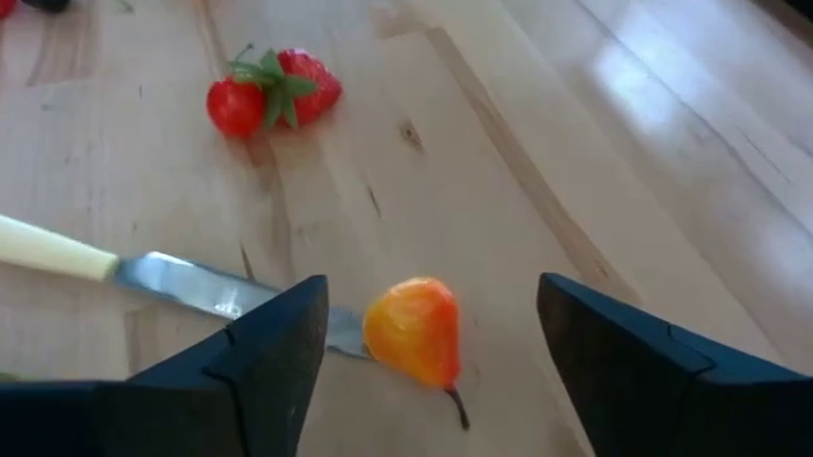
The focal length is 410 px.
> Can you see whether the round red cherry tomato or the small orange-yellow pear is farther from the camera? Tell me briefly.
My answer is the round red cherry tomato.
> I'd like to know the distance between the tabletop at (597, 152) and the ridged red strawberry at (306, 79). No need to be exact. Tell me briefly.
About 138 mm, straight-line.
> Which is the more faraway one, the tabletop or the ridged red strawberry? Tell me briefly.
The tabletop, I'd say.
> Checking: how far is the knife from my camera right now? No need to be exact. Tell me briefly.
It's roughly 145 mm from the lens.
> What's the 3D distance the knife at (154, 279) to the small orange-yellow pear at (413, 331)? No need to be exact. Tell me briefly.
Looks like 95 mm.
